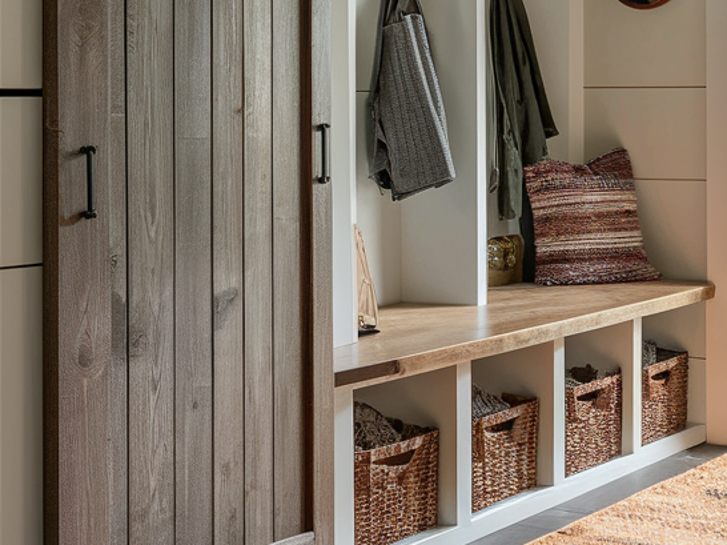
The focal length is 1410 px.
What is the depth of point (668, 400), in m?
4.754
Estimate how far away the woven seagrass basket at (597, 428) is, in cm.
439.8
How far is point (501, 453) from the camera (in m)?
4.012
